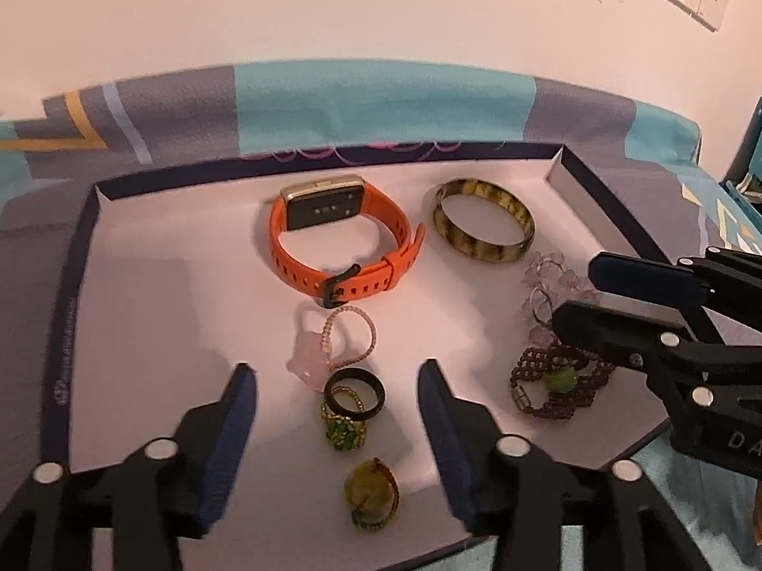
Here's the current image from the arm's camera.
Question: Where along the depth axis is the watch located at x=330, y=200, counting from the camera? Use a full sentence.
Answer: The camera sees the watch located at x=330, y=200 at a depth of 19.3 centimetres.

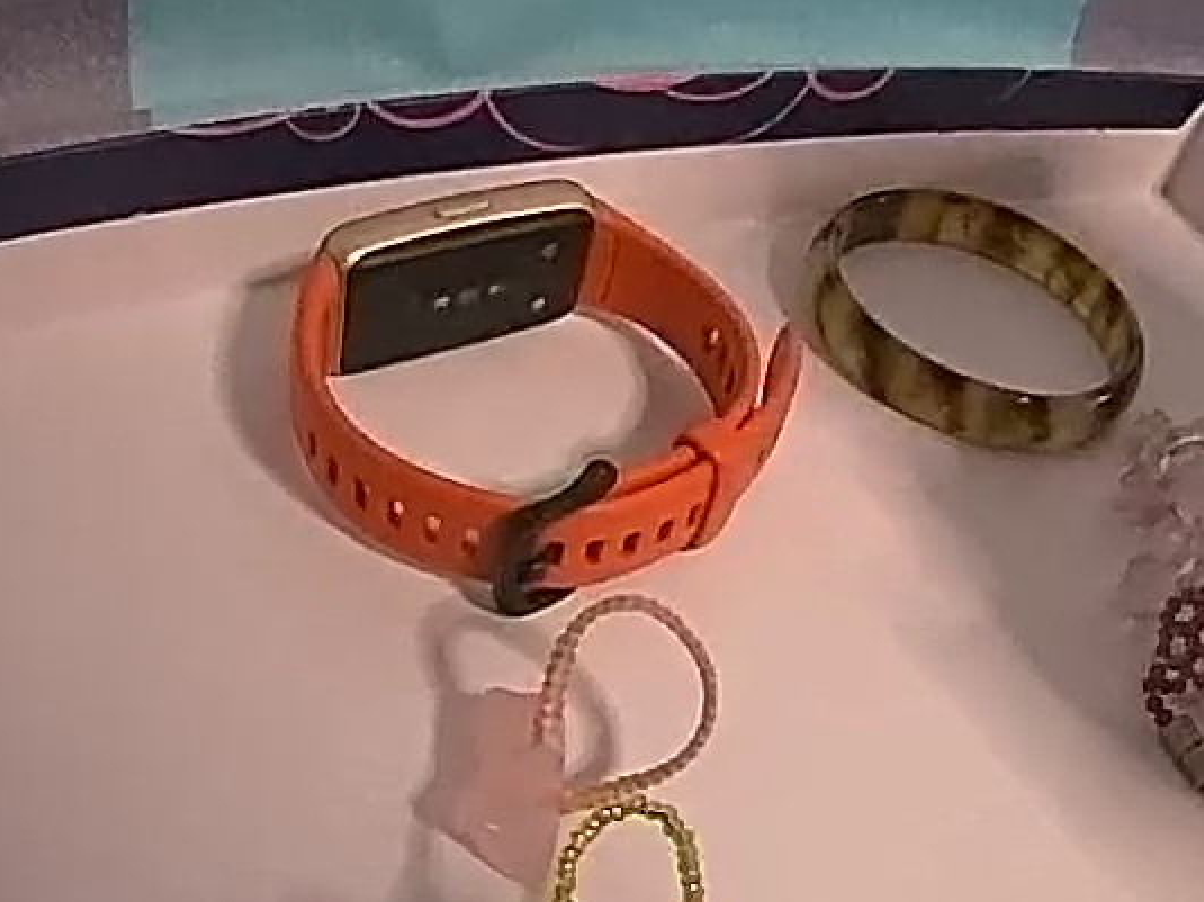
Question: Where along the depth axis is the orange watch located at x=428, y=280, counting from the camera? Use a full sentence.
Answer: The camera sees the orange watch located at x=428, y=280 at a depth of 19.2 centimetres.

